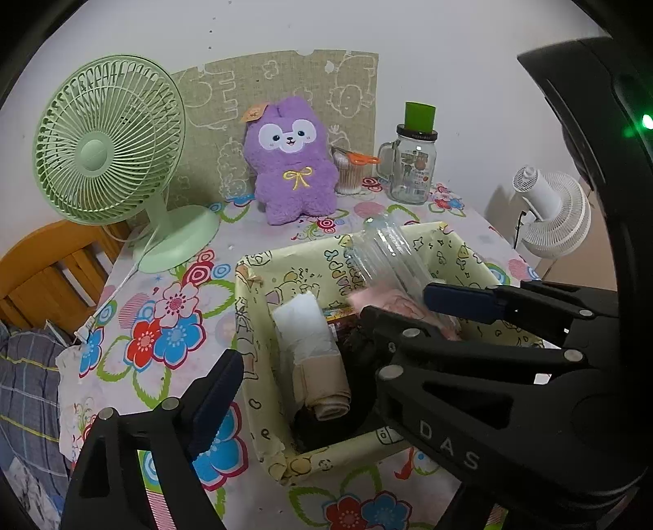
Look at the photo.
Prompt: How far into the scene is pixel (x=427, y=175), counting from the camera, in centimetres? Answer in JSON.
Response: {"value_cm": 38.4}

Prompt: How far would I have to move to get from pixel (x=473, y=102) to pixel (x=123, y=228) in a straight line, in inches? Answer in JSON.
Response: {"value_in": 33.5}

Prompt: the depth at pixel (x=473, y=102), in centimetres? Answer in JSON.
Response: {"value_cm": 41.0}

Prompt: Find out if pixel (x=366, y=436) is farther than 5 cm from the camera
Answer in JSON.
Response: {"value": true}

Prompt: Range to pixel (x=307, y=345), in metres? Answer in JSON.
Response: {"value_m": 0.161}

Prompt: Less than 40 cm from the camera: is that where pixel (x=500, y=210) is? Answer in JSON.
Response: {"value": false}

